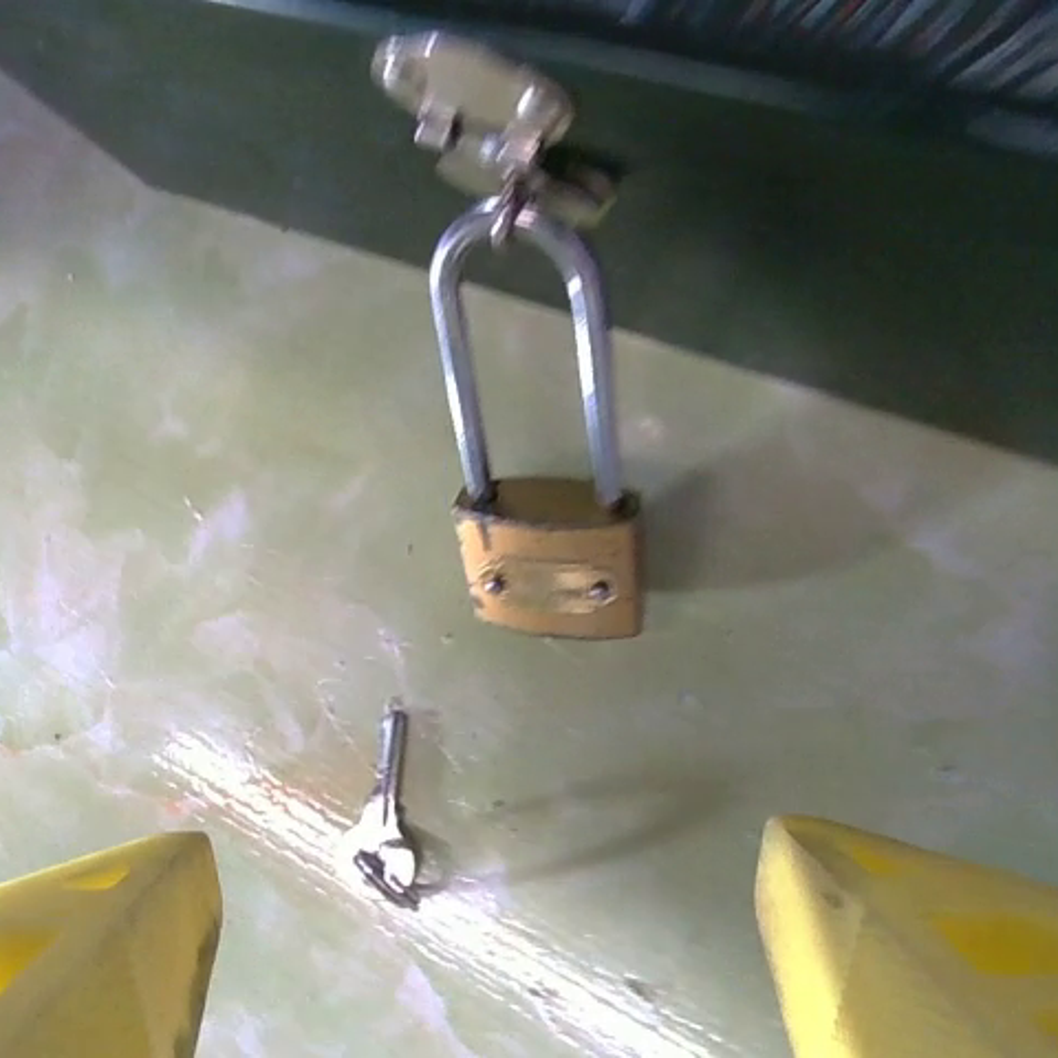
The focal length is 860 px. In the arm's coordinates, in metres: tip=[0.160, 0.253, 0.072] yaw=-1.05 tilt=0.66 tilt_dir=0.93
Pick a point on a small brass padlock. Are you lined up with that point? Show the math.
Small brass padlock: at (554, 563)
Going straight down, the gripper lands at: (590, 787)
Gap right in the image ≈ 0.000 m
Gap up in the image ≈ 0.038 m
Image right, in the arm's axes = (cos(yaw), sin(yaw)) = (cos(-1.05), sin(-1.05)) = (0.498, -0.867)
Image up, in the arm's axes = (-sin(yaw), cos(yaw)) = (0.867, 0.498)
Move = gap right × image right + gap up × image up = 0.000 × (0.498, -0.867) + 0.038 × (0.867, 0.498) = (0.033, 0.019) m
Goal = tip + move = (0.160, 0.253) + (0.033, 0.019) = (0.193, 0.272) m
Length of the move = √(0.033² + 0.019²) = 0.038 m
Lined up (within 0.02 m)? 0.038 ≥ 0.02, so no
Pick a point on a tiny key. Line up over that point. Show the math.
Tiny key: at (389, 814)
Going straight down, the gripper lands at: (590, 787)
Gap right in the image ≈ -0.039 m
Gap up in the image ≈ -0.005 m
Image right, in the arm's axes = (cos(yaw), sin(yaw)) = (cos(-1.05), sin(-1.05)) = (0.498, -0.867)
Image up, in the arm's axes = (-sin(yaw), cos(yaw)) = (0.867, 0.498)
Move = gap right × image right + gap up × image up = -0.039 × (0.498, -0.867) + (-0.005) × (0.867, 0.498) = (-0.024, 0.031) m
Goal = tip + move = (0.160, 0.253) + (-0.024, 0.031) = (0.136, 0.284) m
Length of the move = √((-0.024)² + 0.031²) = 0.039 m
Lined up before the move (within 0.02 m)? 0.039 ≥ 0.02, so no
